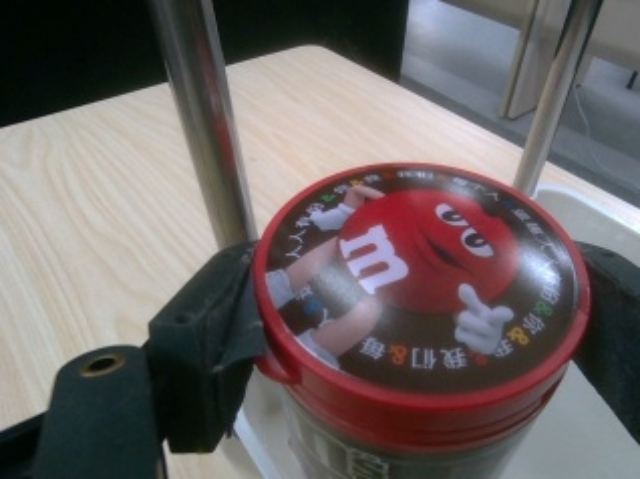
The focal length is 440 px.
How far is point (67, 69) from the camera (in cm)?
72.7
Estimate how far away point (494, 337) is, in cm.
7.0
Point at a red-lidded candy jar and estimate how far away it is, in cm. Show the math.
Position in the image: (419, 268)
Edges: (264, 321), (586, 321)
Span in pixels = 586 - 264 = 322 px
Actual span ≈ 5.4 cm
Depth = focal length * actual span / span in pixels = 440 * 5.4 / 322 = 7.4 cm
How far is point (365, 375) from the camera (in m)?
0.064
